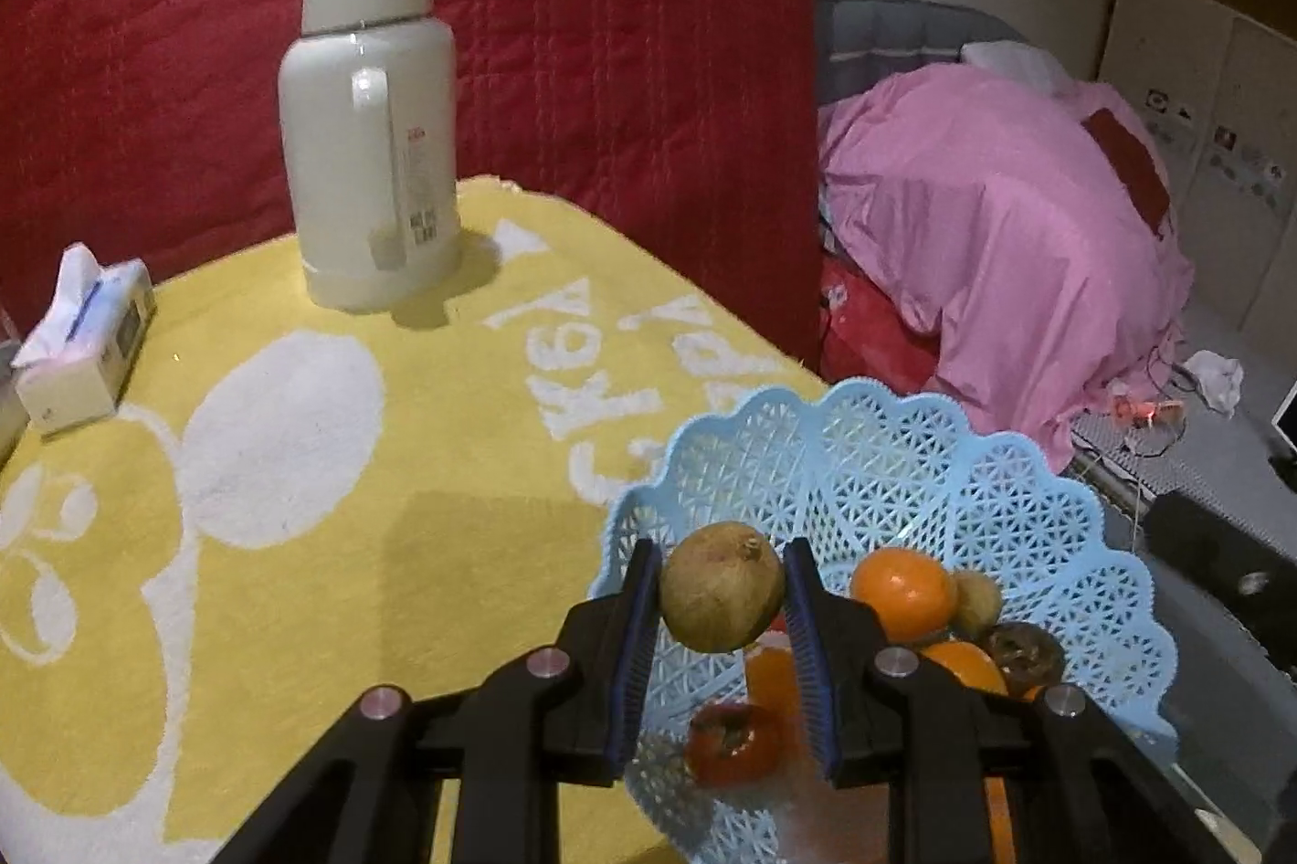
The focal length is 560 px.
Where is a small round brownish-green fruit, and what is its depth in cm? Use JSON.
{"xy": [724, 574], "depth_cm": 11.0}
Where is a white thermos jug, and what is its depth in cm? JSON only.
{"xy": [369, 67], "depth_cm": 22.1}
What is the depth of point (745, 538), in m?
0.117
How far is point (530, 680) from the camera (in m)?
0.074
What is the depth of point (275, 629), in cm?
15.8
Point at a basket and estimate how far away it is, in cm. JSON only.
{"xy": [856, 470], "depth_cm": 24.2}
